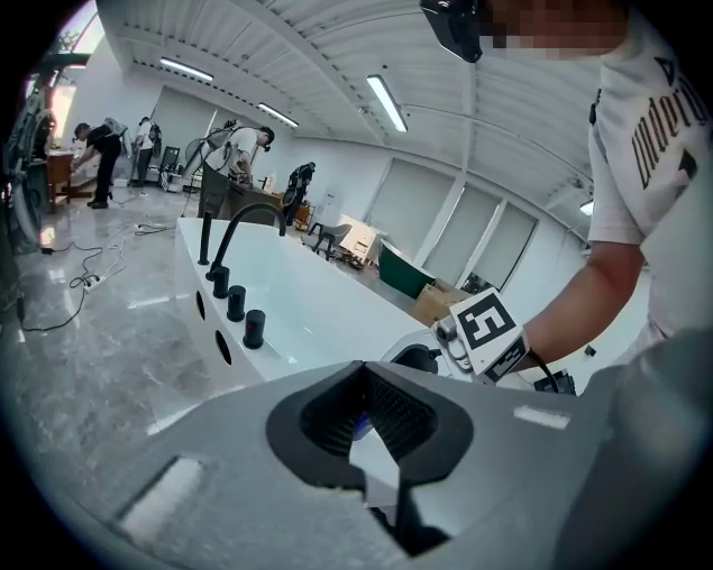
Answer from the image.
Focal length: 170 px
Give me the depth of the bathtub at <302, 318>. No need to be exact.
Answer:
1.2 m
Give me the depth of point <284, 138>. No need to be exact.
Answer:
4.3 m
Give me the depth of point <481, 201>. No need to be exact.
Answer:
2.9 m
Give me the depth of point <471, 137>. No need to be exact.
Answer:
1.8 m
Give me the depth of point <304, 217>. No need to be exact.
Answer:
4.5 m
